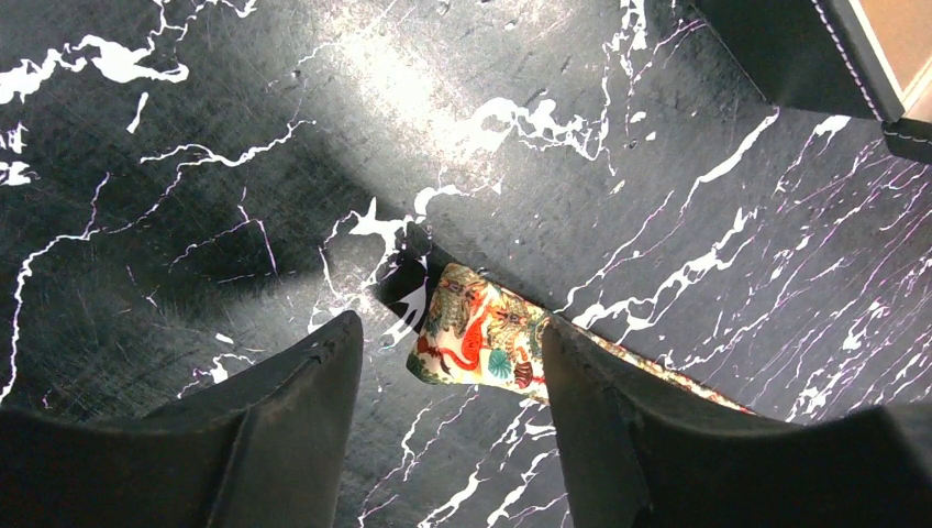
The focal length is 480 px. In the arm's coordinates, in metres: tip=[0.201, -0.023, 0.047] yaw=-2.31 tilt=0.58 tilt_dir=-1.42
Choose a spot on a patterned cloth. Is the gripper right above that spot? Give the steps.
Patterned cloth: pixel (477, 347)
Spot straight below the gripper: (446, 320)
Error right in the image ≈ 0.010 m
Error up in the image ≈ -0.011 m
Image right, in the arm's axes = (cos(yaw), sin(yaw)) = (cos(-2.31), sin(-2.31)) = (-0.674, -0.739)
Image up, in the arm's axes = (-sin(yaw), cos(yaw)) = (0.739, -0.674)
Move = error right × image right + error up × image up = 0.010 × (-0.674, -0.739) + (-0.011) × (0.739, -0.674) = (-0.015, 0.000) m
New position = tip + move = (0.201, -0.023) + (-0.015, 0.000) = (0.186, -0.023) m
Distance to move = √((-0.015)² + 0.000²) = 0.015 m
Lined up (within 0.02 m)? 0.015 < 0.02, so yes
